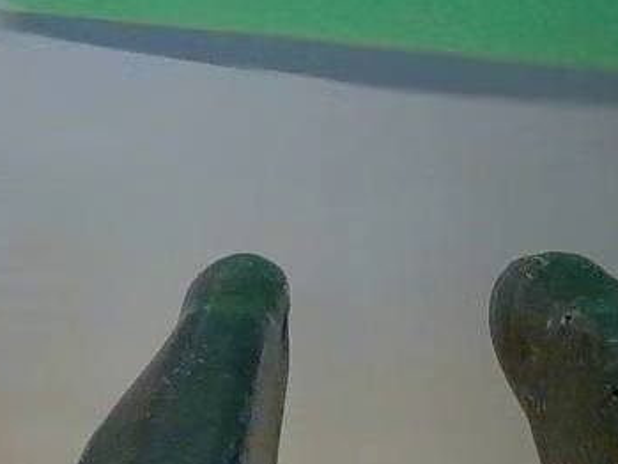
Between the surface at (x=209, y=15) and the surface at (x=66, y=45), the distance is 0.100 m.
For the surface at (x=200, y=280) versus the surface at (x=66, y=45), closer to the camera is the surface at (x=200, y=280).
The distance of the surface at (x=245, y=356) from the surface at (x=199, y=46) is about 0.463 m.
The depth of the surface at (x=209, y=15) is 0.489 m.
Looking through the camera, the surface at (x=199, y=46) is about 0.507 m away.
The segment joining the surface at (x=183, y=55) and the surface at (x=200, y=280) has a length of 0.440 m.
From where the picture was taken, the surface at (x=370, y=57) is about 0.523 m away.
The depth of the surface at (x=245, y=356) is 0.072 m.
